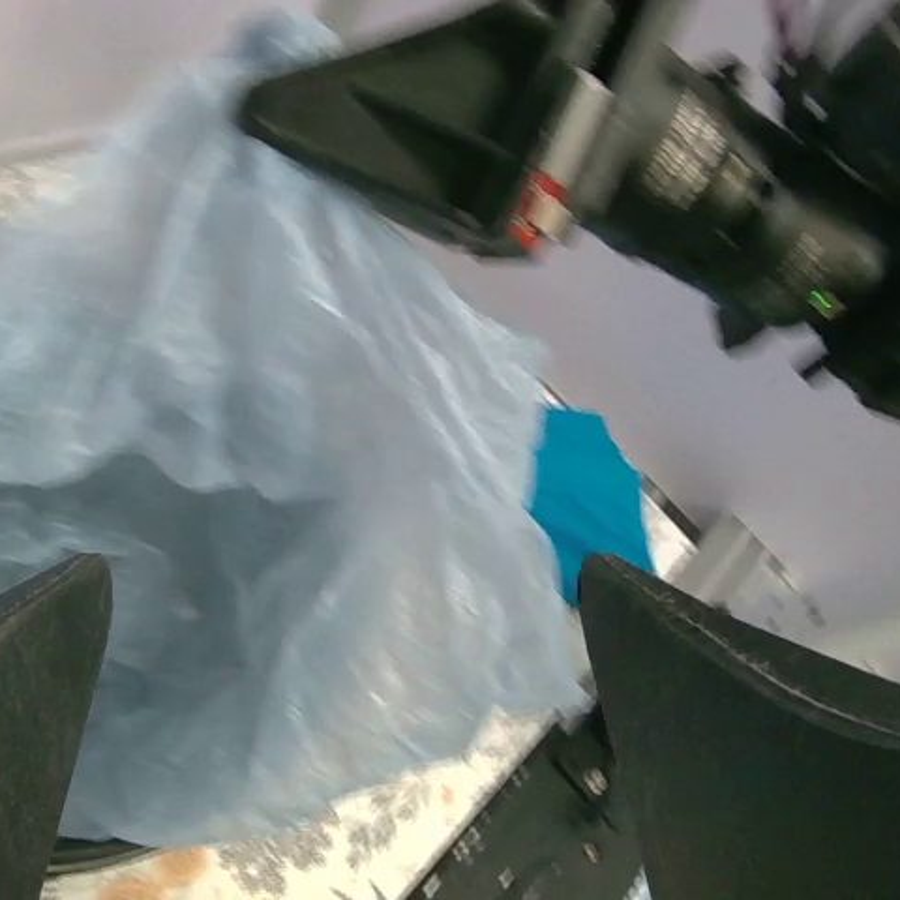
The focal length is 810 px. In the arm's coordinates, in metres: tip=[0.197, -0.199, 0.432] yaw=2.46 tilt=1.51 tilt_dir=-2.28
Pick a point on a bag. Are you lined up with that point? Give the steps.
Bag: pixel (171, 375)
Where the gripper would land if lowered vertically: (69, 885)
Error right in the image ≈ -0.031 m, after correcting for the viewing angle (in raw pixels, the point is right of the landing spot)
Error up in the image ≈ 0.083 m
Image right, in the arm's axes = (cos(yaw), sin(yaw)) = (cos(2.46), sin(2.46)) = (-0.777, 0.630)
Image up, in the arm's axes = (-sin(yaw), cos(yaw)) = (-0.630, -0.777)
Move = error right · image right + error up · image up = -0.031 · (-0.777, 0.630) + 0.083 · (-0.630, -0.777) = (-0.028, -0.084) m
New position = tip + move = (0.197, -0.199) + (-0.028, -0.084) = (0.169, -0.283) m
Length of the move = √((-0.028)² + (-0.084)²) = 0.089 m
Lined up (within 0.02 m)? 0.089 ≥ 0.02, so no
